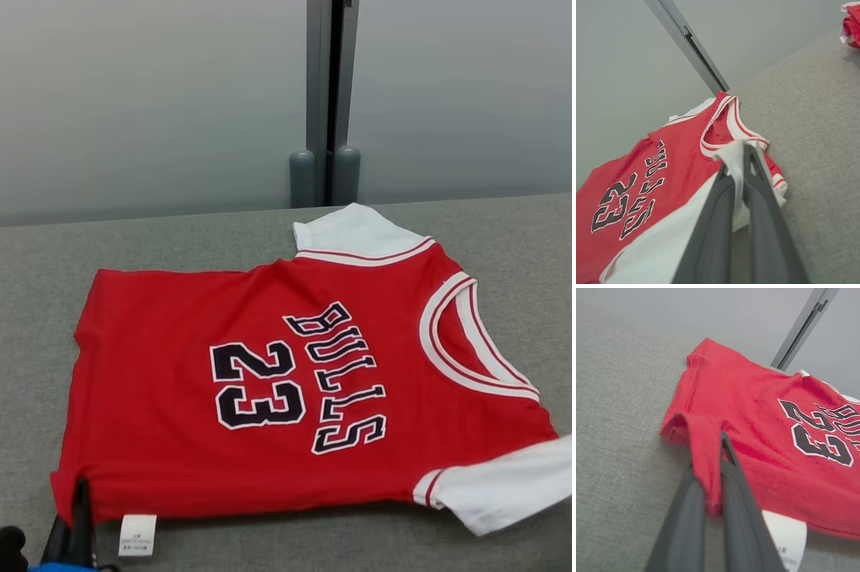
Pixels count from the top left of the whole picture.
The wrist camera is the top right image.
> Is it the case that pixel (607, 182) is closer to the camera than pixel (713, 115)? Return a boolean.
false
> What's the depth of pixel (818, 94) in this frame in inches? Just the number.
9
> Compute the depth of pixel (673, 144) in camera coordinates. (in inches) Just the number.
13
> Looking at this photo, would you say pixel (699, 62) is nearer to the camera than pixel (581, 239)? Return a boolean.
false
